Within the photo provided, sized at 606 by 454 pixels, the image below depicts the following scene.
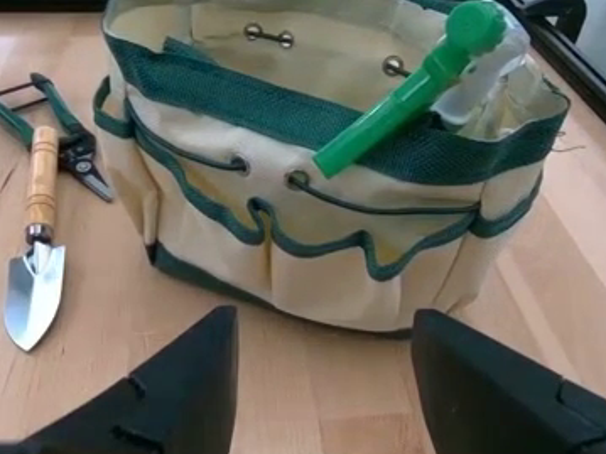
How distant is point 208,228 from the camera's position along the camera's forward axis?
253 millimetres

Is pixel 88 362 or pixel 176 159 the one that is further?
pixel 88 362

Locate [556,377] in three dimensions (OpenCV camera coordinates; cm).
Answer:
(3.5, 2.1, 7.5)

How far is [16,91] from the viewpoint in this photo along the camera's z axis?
0.453 m

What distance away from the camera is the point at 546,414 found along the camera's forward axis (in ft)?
0.212

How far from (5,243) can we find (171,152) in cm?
16.7

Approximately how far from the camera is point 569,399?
0.069 metres

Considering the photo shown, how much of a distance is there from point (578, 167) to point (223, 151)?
1.078 feet

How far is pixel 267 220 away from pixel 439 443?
0.490 feet

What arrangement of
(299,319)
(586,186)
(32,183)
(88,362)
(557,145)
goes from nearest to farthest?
(88,362) → (299,319) → (32,183) → (586,186) → (557,145)

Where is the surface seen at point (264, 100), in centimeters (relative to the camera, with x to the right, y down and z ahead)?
(-1.5, -4.7, 20.5)

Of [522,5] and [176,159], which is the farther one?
[522,5]

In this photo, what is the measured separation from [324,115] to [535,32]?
499 millimetres

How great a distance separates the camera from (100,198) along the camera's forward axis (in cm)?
36.5

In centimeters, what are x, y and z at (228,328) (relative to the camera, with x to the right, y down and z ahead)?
(-1.3, 1.8, 9.4)

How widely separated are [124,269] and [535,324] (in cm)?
24.0

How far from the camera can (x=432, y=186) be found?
19.5cm

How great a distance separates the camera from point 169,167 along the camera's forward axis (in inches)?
9.22

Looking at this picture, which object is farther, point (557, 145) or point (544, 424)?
point (557, 145)

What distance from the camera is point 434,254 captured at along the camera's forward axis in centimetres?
22.7

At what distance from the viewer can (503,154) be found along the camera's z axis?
0.614 feet

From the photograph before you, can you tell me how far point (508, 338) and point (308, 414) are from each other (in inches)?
4.83

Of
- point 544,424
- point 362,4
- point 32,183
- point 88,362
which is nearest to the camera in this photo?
point 544,424
